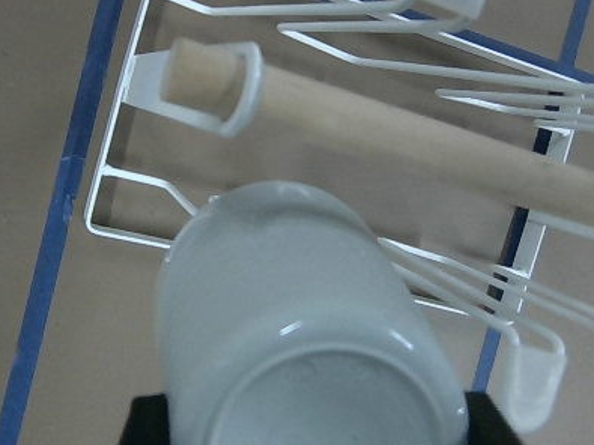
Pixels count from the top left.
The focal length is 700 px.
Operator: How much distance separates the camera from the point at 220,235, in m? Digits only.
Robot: 0.169
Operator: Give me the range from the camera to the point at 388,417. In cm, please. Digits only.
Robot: 13.8
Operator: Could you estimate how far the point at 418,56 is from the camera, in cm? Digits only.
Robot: 33.8
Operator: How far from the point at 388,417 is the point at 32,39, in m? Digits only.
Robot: 0.218
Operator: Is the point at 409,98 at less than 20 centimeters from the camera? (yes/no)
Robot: No.
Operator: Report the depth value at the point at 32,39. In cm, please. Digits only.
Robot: 27.7
